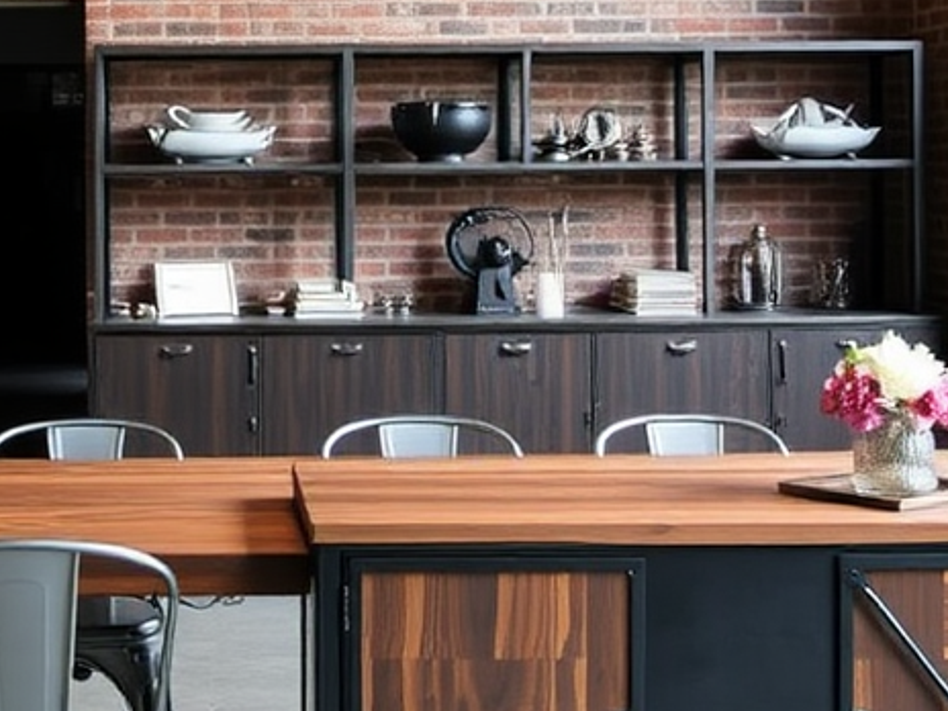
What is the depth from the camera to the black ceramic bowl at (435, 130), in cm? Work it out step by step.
Edge pixels: (390, 127), (492, 127)
Real size parallel to the image plane ≈ 37.5 cm
Apparent size = 492 - 390 = 102 px
Focal length ≈ 2030 px
Distance = focal length * real size / apparent size = 2030 * 37.5 / 102 = 746.3 cm
